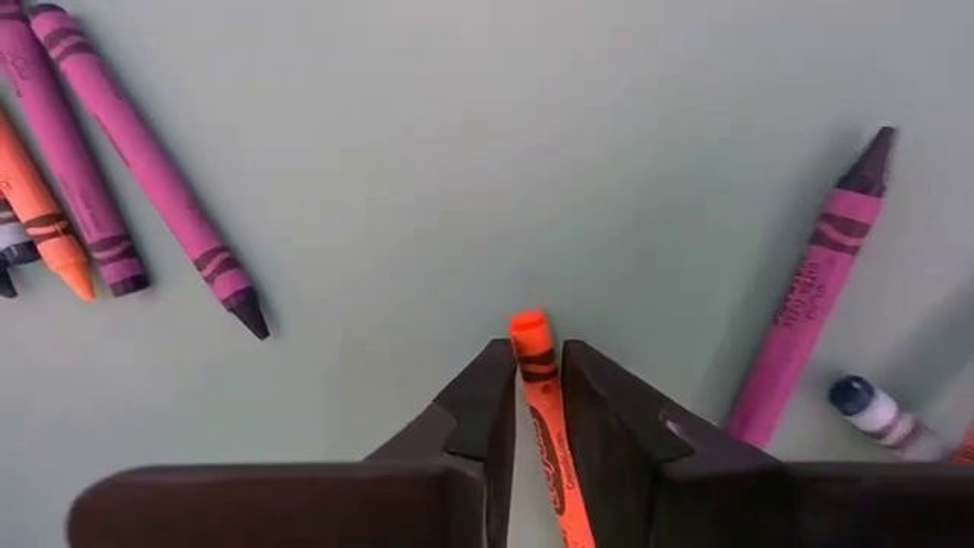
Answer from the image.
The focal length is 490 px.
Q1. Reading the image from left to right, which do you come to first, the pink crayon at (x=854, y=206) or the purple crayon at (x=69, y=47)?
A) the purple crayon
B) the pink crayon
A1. A

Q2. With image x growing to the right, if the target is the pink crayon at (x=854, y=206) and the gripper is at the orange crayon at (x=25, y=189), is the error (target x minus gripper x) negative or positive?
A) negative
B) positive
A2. B

